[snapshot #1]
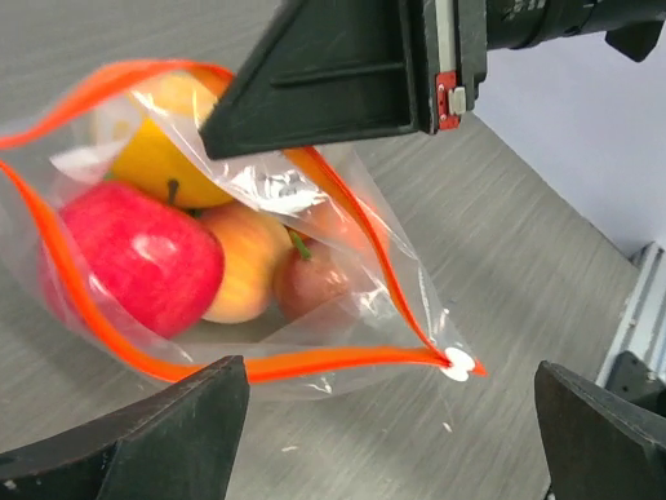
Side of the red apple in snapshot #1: left.
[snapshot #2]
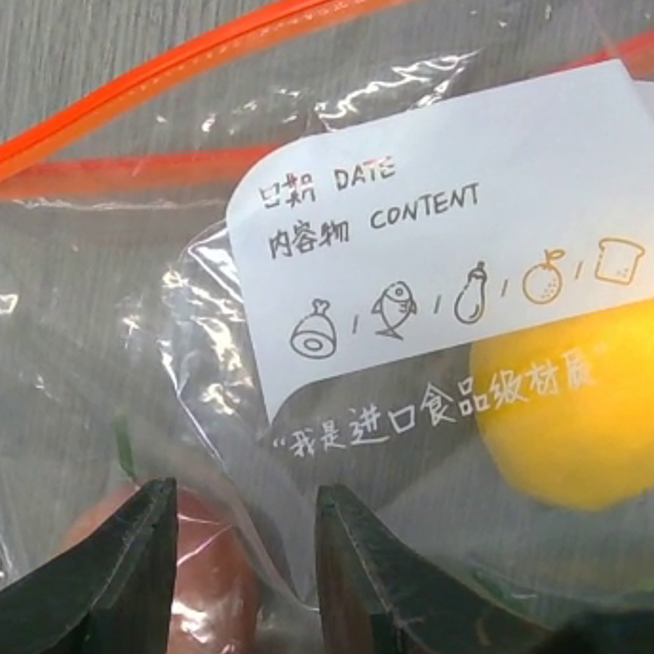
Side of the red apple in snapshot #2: left.
